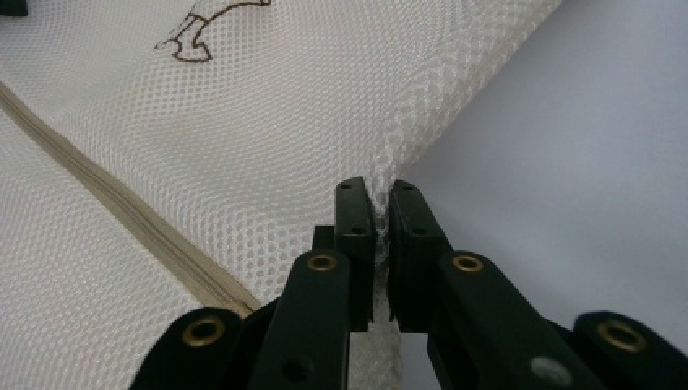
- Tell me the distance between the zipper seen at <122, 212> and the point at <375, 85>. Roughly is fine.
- Approx. 0.14 meters.
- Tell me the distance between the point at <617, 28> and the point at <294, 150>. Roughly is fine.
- Approx. 0.17 meters.
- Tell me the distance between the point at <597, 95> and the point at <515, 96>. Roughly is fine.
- Approx. 0.03 meters.
